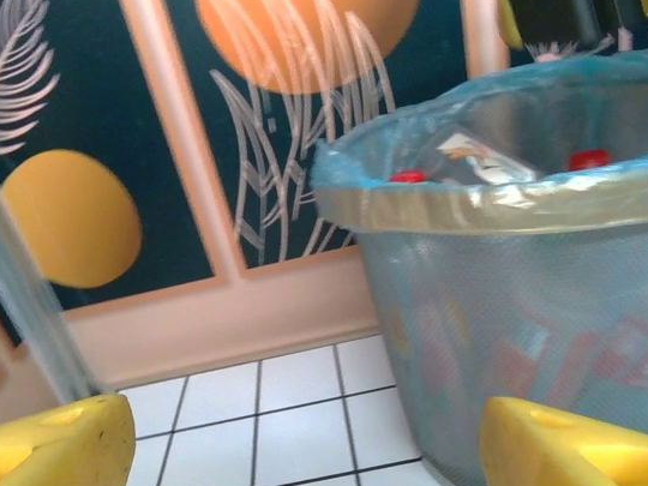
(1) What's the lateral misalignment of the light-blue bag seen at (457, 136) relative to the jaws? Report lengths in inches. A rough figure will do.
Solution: Right by 5 inches.
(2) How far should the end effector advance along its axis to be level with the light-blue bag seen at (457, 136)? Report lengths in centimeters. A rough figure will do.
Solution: Approx. 33 centimeters.
